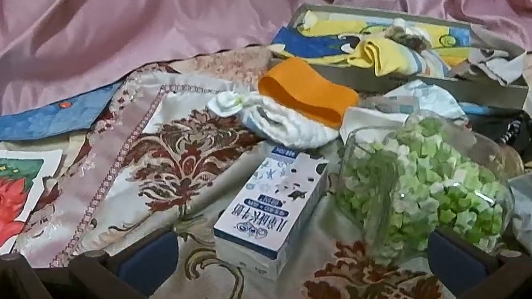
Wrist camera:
### Which side of the grey tray near 480,91 is the small milk carton near 256,231 on in the image, left or right? Answer in JSON.
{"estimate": "left"}

### Should the small milk carton near 256,231 go down or up in the frame in order to reach the grey tray near 480,91? Answer in JSON.
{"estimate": "up"}

### Is the small milk carton near 256,231 less than 120 millimetres wide? Answer in JSON.
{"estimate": true}

### Answer farther or closer: relative to the camera, which way must the small milk carton near 256,231 move to reach the grey tray near 480,91? Answer in JSON.
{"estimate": "farther"}

